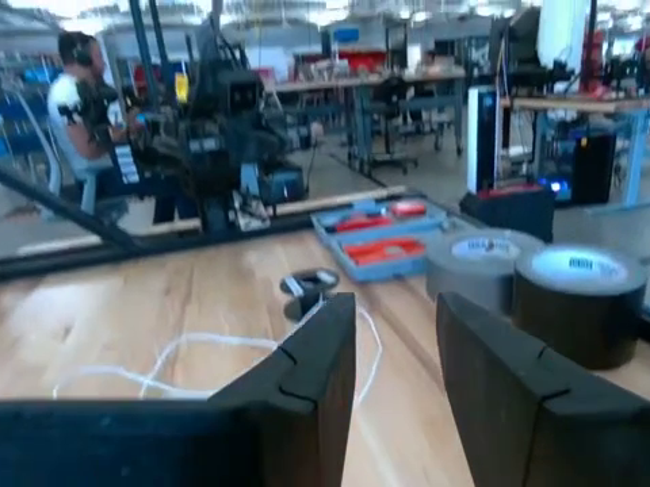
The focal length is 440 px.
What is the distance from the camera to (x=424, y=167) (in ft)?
15.650

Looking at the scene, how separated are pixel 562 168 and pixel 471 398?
367.0cm

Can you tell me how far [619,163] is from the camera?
311.9cm

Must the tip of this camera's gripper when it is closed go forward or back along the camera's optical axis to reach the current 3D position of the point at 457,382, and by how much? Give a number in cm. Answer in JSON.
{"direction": "back", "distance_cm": 2.0}

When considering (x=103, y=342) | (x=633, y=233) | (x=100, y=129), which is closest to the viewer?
(x=103, y=342)

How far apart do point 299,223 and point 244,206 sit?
0.103 meters

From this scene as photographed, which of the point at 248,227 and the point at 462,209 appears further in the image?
the point at 462,209

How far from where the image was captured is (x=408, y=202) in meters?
0.774

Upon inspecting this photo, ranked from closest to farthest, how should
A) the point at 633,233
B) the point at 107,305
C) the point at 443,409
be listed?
the point at 443,409 → the point at 107,305 → the point at 633,233

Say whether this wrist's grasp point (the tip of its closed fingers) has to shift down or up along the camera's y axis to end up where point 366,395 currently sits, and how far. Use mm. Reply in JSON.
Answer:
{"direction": "down", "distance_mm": 105}

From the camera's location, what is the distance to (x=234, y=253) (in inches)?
27.39

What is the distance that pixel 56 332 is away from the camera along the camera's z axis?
521 millimetres

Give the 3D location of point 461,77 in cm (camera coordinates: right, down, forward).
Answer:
(154.7, -188.4, 479.8)

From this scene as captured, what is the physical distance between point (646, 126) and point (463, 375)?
3537 mm

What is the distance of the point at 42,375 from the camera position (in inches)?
17.25

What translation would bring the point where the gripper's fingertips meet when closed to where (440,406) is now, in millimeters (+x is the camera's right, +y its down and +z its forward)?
(70, 108, 220)

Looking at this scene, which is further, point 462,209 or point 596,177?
point 596,177

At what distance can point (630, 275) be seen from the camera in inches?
13.83

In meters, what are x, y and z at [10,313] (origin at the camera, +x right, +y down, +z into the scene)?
(-0.400, 0.089, 0.581)

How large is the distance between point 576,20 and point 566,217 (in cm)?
180.0

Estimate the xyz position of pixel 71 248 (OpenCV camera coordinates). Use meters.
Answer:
(-0.431, 0.008, 0.770)

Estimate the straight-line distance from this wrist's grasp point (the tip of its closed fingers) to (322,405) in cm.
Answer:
5.2

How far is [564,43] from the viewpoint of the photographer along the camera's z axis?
3506 mm

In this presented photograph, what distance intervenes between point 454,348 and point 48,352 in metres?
0.511

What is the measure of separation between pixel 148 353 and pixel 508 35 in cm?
410.4

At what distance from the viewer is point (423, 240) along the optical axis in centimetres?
61.6
